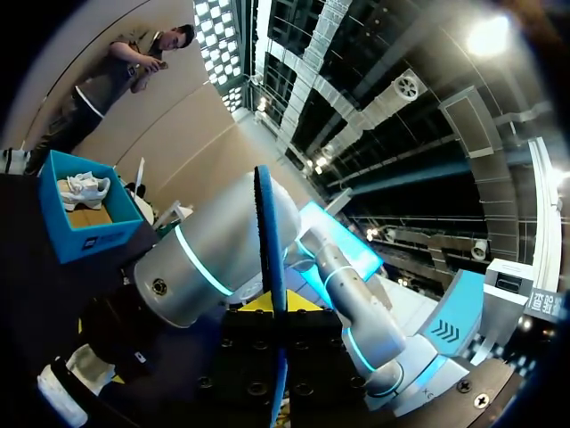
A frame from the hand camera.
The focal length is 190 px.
The image puts the spot at (x=304, y=115) at a depth of 5.5 meters.
The range from the camera to the spot at (x=248, y=84) is 5.8 meters.
The camera's distance to the spot at (x=206, y=125) comes out to 2.2 meters.
The spot at (x=369, y=88) appears at a camera distance of 3.2 meters.
The extra depth of the spot at (x=337, y=119) over the spot at (x=414, y=155) is 1.0 meters.
Looking through the camera, the spot at (x=157, y=137) is about 1.8 meters away.
distance from the spot at (x=206, y=125) to the spot at (x=337, y=119) is roughly 4.0 meters
